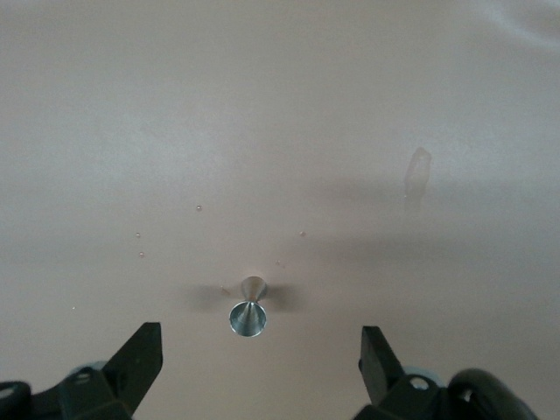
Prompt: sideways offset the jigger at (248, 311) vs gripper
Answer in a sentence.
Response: Seen from the wrist camera, the jigger at (248, 311) is offset from the fingertips by 3.4 centimeters to the left.

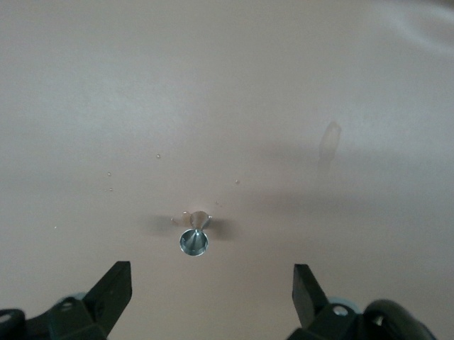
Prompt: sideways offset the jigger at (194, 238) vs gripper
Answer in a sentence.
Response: Seen from the wrist camera, the jigger at (194, 238) is offset from the fingertips by 5.0 centimeters to the left.

